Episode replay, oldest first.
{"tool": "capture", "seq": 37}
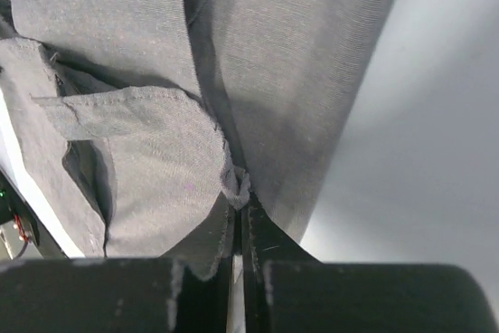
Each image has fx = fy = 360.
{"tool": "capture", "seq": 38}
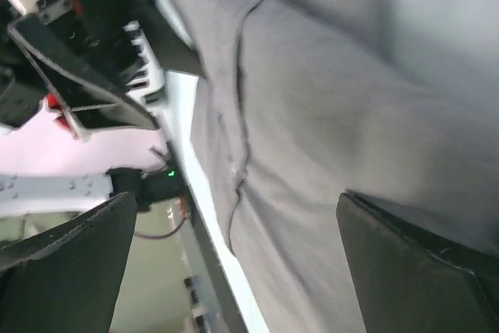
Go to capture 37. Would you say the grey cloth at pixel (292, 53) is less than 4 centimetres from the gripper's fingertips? No
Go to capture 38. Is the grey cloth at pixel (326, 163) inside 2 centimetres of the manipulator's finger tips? No
